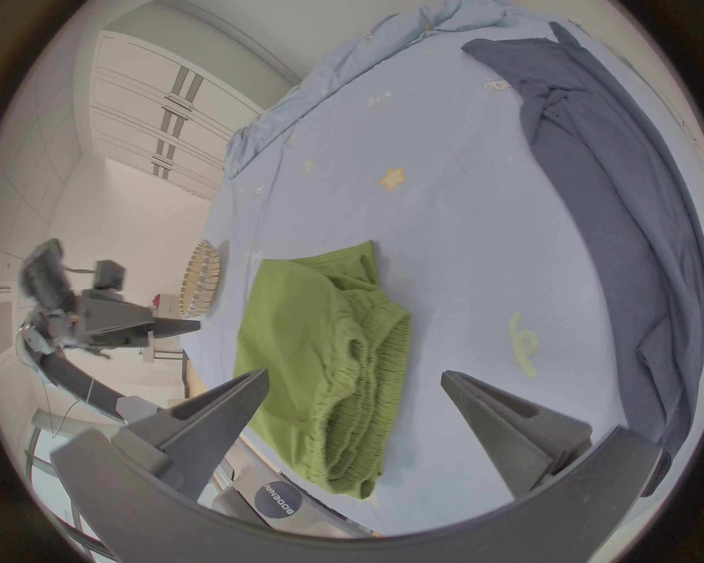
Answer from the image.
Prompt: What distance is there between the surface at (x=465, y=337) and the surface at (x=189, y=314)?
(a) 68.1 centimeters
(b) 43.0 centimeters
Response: a

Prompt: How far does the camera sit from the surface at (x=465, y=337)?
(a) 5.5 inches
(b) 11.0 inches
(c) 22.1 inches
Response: a

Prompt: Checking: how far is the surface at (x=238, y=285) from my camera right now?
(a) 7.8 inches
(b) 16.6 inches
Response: b

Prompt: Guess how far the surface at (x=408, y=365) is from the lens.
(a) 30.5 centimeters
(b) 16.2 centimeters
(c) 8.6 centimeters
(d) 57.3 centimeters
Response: b

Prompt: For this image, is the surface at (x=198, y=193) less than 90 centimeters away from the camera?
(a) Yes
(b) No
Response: b

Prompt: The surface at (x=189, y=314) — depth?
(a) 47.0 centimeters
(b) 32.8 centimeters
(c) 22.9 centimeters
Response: a

